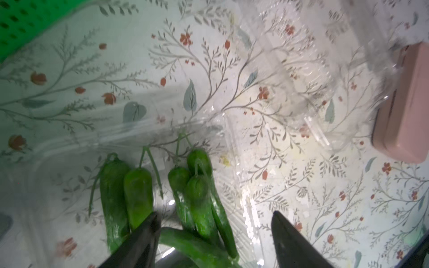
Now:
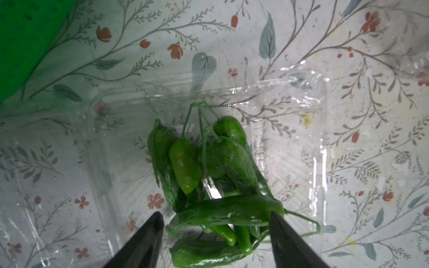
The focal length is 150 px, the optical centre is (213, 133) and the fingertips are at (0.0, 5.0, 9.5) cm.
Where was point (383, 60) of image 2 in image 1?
[276, 118]
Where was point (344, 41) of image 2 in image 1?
[247, 103]
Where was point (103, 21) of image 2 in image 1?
[40, 68]
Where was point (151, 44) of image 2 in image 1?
[86, 91]
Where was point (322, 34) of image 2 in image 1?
[231, 97]
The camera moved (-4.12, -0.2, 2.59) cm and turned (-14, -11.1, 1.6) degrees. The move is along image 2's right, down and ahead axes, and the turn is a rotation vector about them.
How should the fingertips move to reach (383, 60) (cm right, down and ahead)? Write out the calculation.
Match in image 1: (276, 118)
Lens distortion: small
Without the rotation = (276, 118) rotated by (14, 11.1, -1.6) degrees = (318, 72)
Shift in x = 318 - 383 = -65 px
Pixels from centre = 318 - 213 = 105 px
Depth = (focal length × move right - pixels from centre × move ahead) / shift = (150 × (-4.12) - 105 × 2.59) / (-65) = (-618 - 271.95) / (-65) = -889.95 / (-65) = 13.7 cm
Right of the camera ≈ 15.6 cm
Down from the camera ≈ -6.3 cm
From the fingertips = (right, down, depth) - fingertips = (15.6, -6.3, 13.7) - (0.0, 5.0, 9.5) = (15.6, -11.3, 4.2) cm
Is that point where the fingertips would close? no
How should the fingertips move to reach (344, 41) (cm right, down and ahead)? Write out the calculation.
Match in image 1: (247, 103)
Lens distortion: small
Without the rotation = (247, 103) rotated by (14, 11.1, -1.6) degrees = (283, 57)
Shift in x = 283 - 344 = -61 px
Pixels from centre = 283 - 213 = 70 px
Depth = (focal length × move right - pixels from centre × move ahead) / shift = (150 × (-4.12) - 70 × 2.59) / (-61) = (-618 - 181.3) / (-61) = -799.3 / (-61) = 13.1 cm
Right of the camera ≈ 11.4 cm
Down from the camera ≈ -7.5 cm
From the fingertips = (right, down, depth) - fingertips = (11.4, -7.5, 13.1) - (0.0, 5.0, 9.5) = (11.4, -12.5, 3.6) cm
Is that point where the fingertips would close? no
